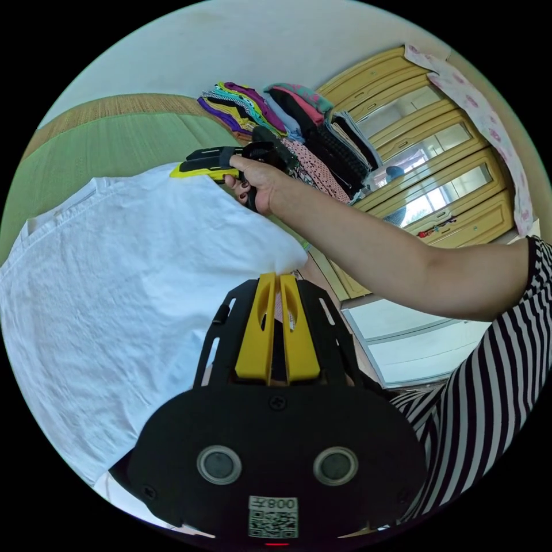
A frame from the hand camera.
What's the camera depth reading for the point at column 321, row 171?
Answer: 2.1ft
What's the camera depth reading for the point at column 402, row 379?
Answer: 7.5ft
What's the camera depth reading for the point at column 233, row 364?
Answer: 0.2ft
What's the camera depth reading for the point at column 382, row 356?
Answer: 7.0ft
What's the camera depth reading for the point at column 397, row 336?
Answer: 5.9ft
